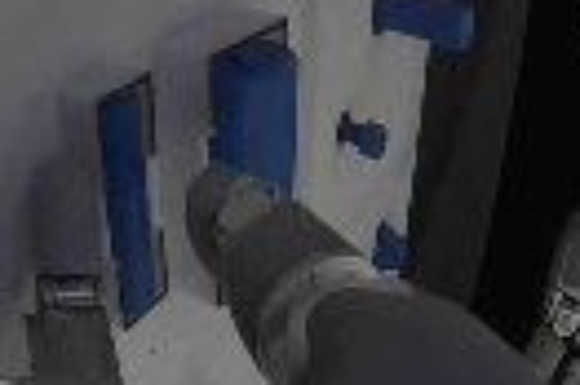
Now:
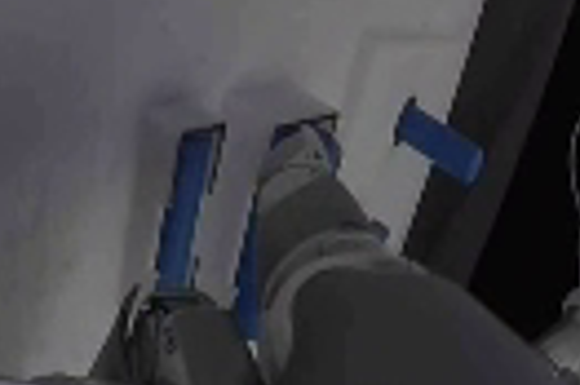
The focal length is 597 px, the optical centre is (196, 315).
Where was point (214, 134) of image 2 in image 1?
[140, 89]
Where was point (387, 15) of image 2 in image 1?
out of view
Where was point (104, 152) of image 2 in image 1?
[27, 148]
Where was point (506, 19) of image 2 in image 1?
out of view
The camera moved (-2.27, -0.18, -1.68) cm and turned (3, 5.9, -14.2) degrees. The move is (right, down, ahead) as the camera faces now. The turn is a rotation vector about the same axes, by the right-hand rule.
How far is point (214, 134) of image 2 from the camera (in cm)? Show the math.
In image 1: (140, 89)
Lens distortion: too large to triangulate
Depth ≈ 16.5 cm
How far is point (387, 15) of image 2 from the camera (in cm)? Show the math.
In image 1: out of view, so can't triangulate
Depth ≈ 23.9 cm
